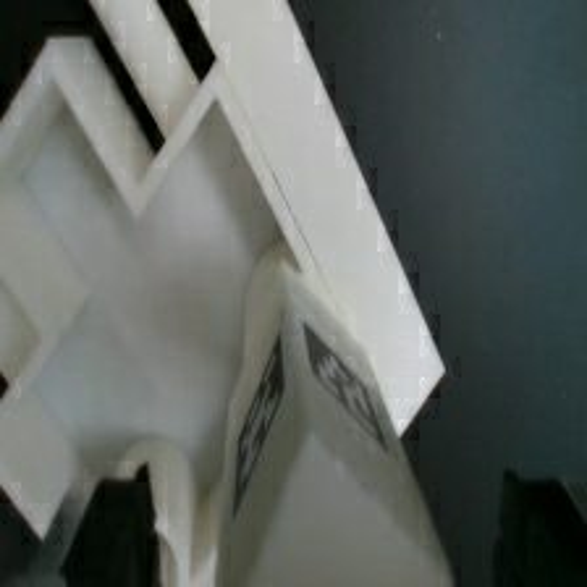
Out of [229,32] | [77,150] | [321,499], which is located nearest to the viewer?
[321,499]

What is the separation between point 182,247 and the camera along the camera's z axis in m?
0.156

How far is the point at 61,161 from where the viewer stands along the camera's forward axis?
14.6 cm

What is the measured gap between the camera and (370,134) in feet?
0.514

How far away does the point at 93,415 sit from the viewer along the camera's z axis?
0.538 ft

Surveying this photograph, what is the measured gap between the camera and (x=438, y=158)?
16.1cm

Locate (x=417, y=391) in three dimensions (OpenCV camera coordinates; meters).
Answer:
(0.042, 0.020, 0.144)

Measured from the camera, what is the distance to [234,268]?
160 millimetres

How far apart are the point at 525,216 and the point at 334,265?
0.090 m

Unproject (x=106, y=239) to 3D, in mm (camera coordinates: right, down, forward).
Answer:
(-70, -10, 152)

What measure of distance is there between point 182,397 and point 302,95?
0.086 meters

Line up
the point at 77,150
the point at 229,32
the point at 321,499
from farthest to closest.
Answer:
the point at 77,150, the point at 229,32, the point at 321,499

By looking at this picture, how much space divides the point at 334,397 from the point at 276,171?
5.4cm

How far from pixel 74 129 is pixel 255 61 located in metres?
0.071

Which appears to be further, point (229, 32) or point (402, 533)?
point (229, 32)

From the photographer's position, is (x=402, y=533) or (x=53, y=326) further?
(x=53, y=326)

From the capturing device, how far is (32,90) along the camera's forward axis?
126mm

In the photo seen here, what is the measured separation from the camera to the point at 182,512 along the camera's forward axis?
163mm

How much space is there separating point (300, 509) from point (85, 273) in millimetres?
119

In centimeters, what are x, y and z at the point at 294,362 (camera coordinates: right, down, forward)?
(-0.1, 0.9, 8.5)

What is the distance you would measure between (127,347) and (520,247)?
0.524 feet

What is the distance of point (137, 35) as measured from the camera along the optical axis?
0.428 feet
